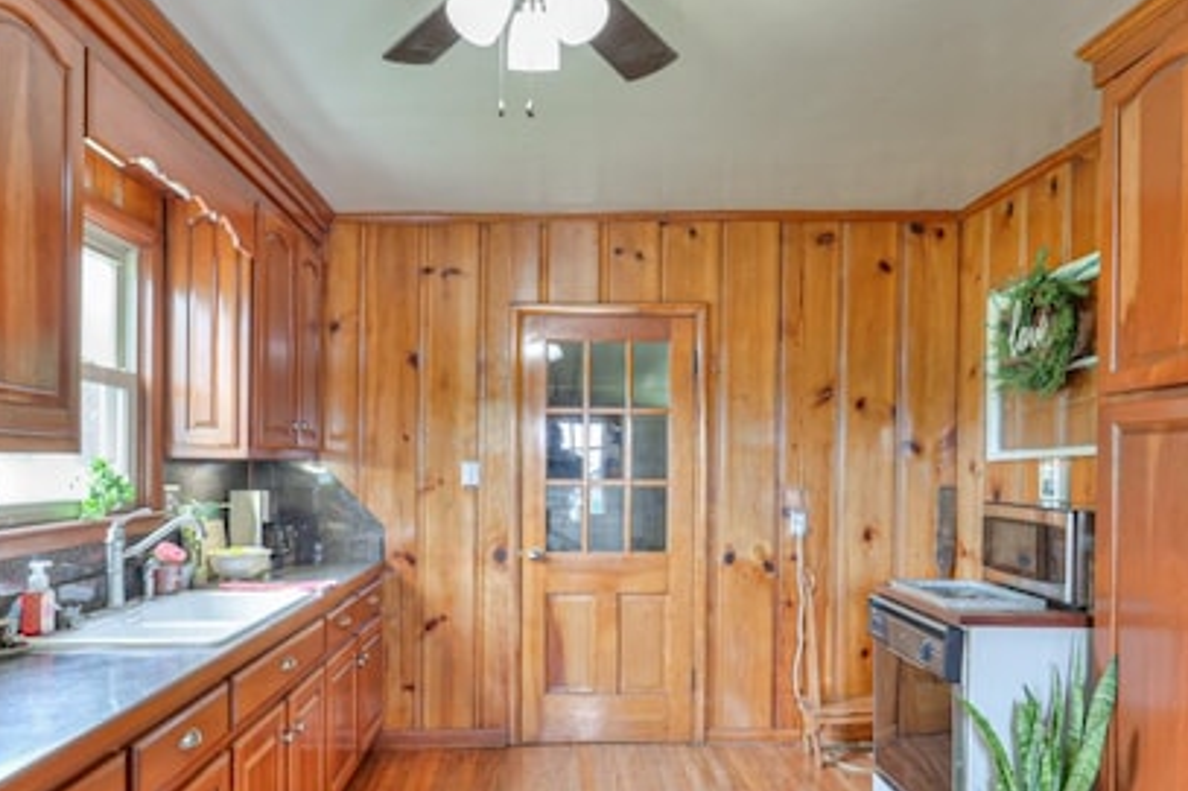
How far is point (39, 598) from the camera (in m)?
2.08
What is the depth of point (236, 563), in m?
3.11
